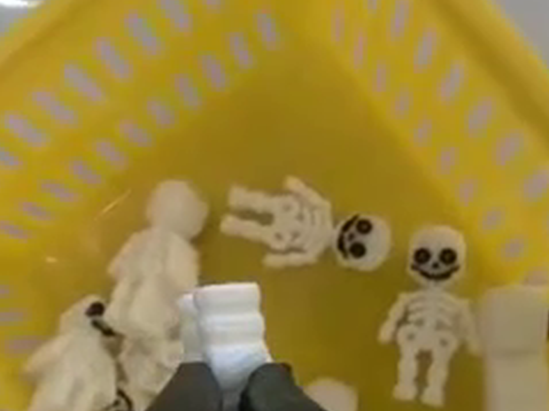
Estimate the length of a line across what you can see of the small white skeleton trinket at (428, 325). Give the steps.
Actual span ≈ 3.5 cm
Endpoints: (428, 226), (428, 405)
Span in pixels = 405 − 226 = 179 px
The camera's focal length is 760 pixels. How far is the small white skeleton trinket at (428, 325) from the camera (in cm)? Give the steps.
Distance = focal length × actual span / span in pixels = 760 × 3.5 / 179 = 14.9 cm
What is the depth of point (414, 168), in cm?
15.3
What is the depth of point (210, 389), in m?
0.097
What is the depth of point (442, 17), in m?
0.112
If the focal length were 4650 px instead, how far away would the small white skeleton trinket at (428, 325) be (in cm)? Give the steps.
Distance = focal length × actual span / span in pixels = 4650 × 3.5 / 179 = 90.9 cm
